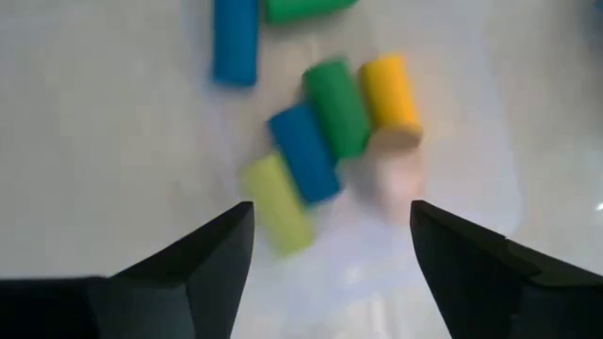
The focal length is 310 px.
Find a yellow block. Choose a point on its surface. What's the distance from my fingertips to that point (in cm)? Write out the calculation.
Where the fingertips would meet: pixel (330, 221), depth ≈ 10.9 cm
Yellow block: pixel (268, 184), depth ≈ 18.5 cm
Forward = object depth - fingertip depth = 18.5 - 10.9 = 7.6 cm
Right of the fingertips ≈ -3.0 cm
Down from the fingertips ≈ -1.0 cm
Distance = √(forward² + right² + down²) = √(7.6² + (-3.0)² + (-1.0)²) = 8.2 cm
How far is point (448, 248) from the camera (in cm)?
8.2
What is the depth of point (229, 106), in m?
0.215
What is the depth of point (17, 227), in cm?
19.4
